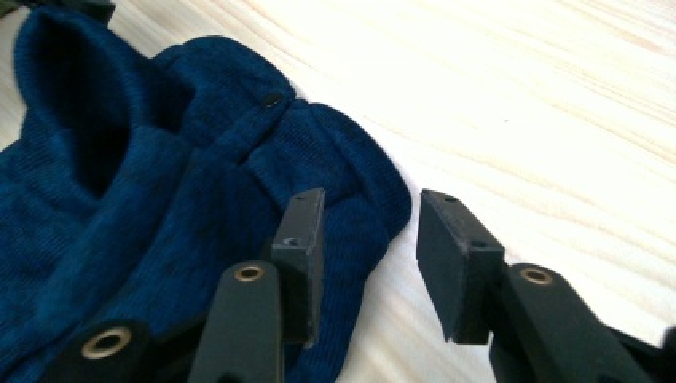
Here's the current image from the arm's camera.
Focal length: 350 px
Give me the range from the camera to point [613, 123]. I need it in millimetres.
182

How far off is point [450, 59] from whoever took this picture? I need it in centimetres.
21.0

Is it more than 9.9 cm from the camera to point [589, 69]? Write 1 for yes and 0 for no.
1

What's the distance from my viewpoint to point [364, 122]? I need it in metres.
0.194

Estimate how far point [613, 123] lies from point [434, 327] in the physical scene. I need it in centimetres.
14.5

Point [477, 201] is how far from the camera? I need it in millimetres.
169

